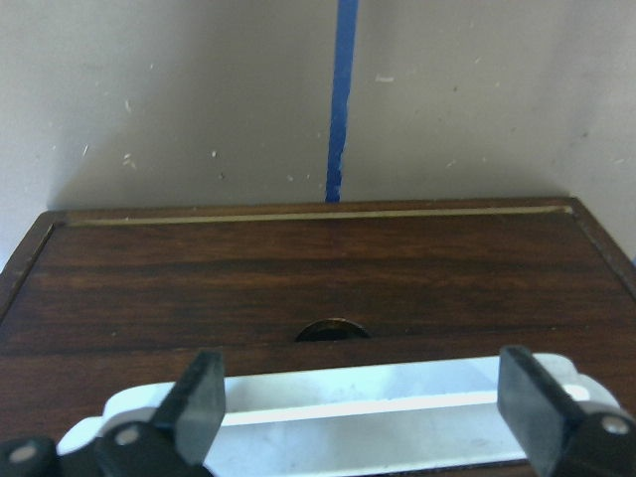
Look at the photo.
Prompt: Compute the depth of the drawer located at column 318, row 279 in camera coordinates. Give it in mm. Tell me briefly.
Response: Around 253 mm.

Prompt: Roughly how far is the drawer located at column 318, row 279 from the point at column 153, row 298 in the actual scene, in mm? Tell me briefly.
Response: That's roughly 87 mm.

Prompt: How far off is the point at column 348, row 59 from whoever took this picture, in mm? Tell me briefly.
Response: I'd say 244 mm.

